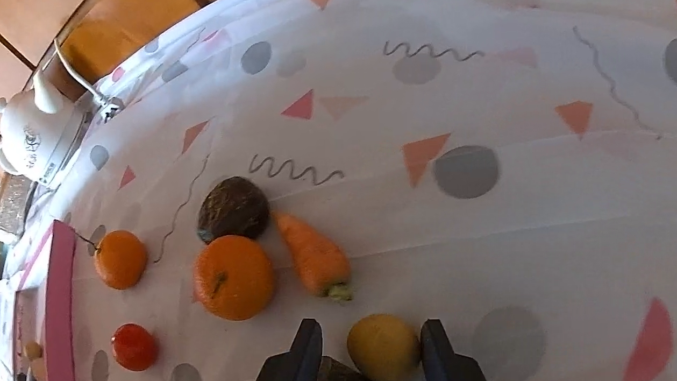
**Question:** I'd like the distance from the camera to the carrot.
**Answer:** 13.5 cm

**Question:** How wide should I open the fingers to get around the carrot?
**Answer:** 2.0 cm

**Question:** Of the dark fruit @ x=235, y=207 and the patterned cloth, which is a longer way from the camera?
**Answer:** the dark fruit

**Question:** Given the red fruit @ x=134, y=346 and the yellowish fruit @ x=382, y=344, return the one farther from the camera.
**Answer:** the red fruit

